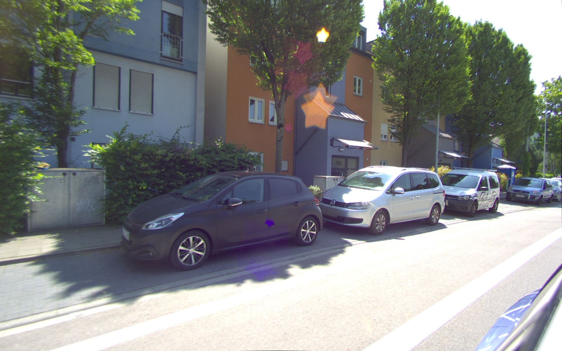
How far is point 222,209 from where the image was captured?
4.72 m

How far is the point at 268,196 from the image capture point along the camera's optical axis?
5416 millimetres

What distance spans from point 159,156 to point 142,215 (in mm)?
2778

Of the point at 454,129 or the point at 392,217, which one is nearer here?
the point at 392,217

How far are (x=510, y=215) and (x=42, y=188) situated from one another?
15806 millimetres

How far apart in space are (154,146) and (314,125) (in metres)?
9.60

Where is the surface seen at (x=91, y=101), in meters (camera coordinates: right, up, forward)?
(-6.36, 2.34, 9.95)

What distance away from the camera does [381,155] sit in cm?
2121

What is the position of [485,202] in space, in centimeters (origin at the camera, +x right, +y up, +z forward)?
(841, -119, 1175)

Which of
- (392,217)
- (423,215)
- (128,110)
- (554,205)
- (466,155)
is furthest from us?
(466,155)

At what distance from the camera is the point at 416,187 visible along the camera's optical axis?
8.40m

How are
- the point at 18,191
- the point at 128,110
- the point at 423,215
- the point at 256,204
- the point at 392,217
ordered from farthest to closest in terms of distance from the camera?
the point at 128,110
the point at 423,215
the point at 392,217
the point at 18,191
the point at 256,204

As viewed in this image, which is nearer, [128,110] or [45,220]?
[45,220]

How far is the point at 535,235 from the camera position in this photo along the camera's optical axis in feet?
24.5

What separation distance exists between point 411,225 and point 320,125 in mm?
7326

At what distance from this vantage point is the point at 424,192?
8.48 metres

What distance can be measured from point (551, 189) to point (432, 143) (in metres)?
7.12

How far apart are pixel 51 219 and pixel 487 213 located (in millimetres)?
14714

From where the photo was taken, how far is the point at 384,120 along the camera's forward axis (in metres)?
21.3

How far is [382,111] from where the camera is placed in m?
21.1

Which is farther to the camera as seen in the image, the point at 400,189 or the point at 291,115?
the point at 291,115

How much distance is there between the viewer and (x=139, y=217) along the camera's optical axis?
4509mm

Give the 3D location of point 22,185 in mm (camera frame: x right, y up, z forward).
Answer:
(-4906, -256, 5589)
